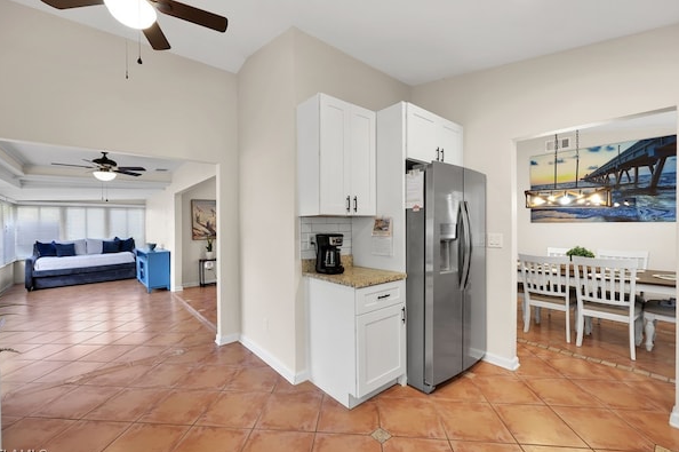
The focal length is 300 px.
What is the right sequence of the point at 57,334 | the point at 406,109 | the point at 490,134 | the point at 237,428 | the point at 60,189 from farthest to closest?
the point at 60,189 → the point at 57,334 → the point at 490,134 → the point at 406,109 → the point at 237,428

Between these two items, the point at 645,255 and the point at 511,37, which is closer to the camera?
the point at 511,37

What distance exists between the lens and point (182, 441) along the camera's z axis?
74.3 inches

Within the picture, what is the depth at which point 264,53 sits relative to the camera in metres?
2.90

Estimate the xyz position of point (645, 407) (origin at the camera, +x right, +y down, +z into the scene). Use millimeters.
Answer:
(2284, 1359, 2260)

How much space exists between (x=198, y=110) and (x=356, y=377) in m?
3.04

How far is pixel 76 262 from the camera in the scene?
7099 mm

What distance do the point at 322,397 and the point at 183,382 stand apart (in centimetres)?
126

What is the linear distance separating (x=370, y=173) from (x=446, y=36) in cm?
133

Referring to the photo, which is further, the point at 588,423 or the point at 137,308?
the point at 137,308

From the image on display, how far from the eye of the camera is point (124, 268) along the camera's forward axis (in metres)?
7.70

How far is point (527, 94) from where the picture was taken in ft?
9.21

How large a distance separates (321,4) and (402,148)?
49.2 inches

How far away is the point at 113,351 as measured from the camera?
10.6 ft

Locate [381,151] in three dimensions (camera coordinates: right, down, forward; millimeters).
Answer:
(378, -676, 2708)

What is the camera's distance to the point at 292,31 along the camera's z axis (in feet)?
8.34

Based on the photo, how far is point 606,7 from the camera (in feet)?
6.98

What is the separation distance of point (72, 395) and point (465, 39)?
4456mm

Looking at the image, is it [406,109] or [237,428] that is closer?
[237,428]

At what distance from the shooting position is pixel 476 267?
9.54ft

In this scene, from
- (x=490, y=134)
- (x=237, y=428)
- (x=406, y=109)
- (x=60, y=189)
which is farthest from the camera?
(x=60, y=189)

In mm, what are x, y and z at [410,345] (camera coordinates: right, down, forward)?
(611, 1020, 2559)

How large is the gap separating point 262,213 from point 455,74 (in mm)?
2543
